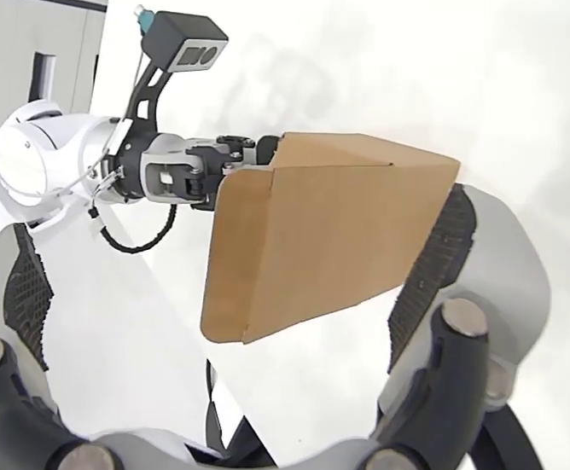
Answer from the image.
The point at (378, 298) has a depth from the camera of 0.321 m.
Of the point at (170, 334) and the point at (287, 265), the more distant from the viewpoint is the point at (170, 334).
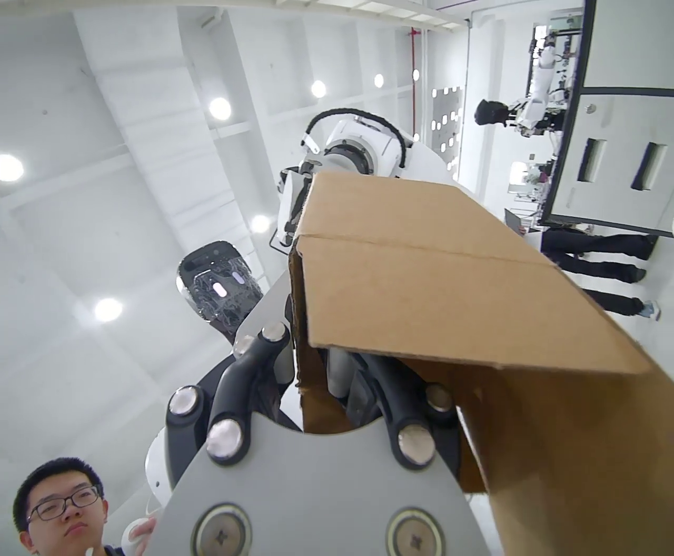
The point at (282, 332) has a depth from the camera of 0.092 m.
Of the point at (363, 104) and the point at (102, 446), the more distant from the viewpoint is the point at (363, 104).
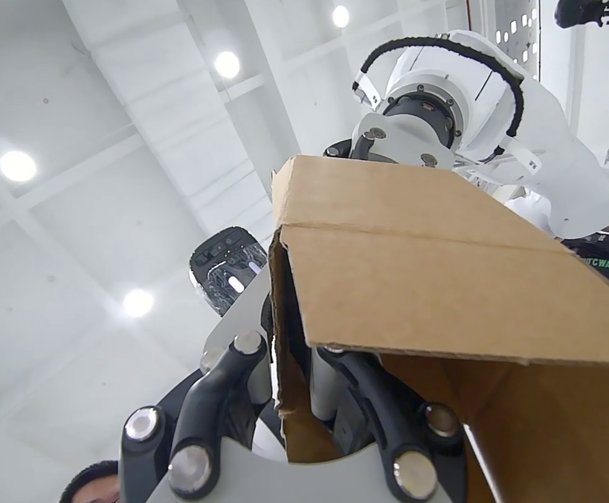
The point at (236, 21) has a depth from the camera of 3.713 m.
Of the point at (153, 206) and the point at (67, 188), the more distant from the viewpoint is the point at (153, 206).
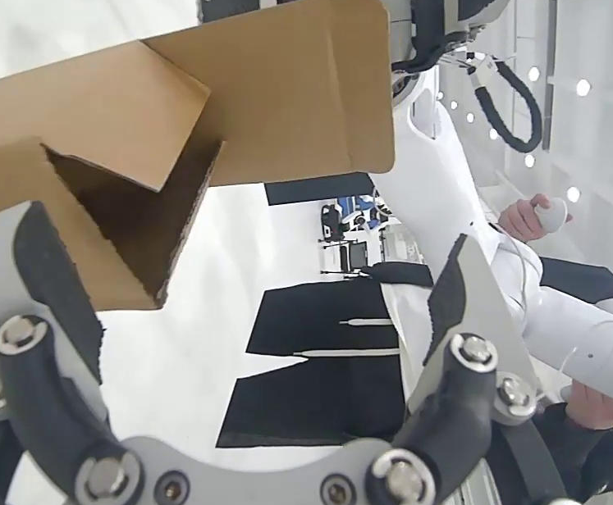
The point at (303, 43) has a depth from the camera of 0.147 m.
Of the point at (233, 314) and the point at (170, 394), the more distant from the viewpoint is the point at (233, 314).
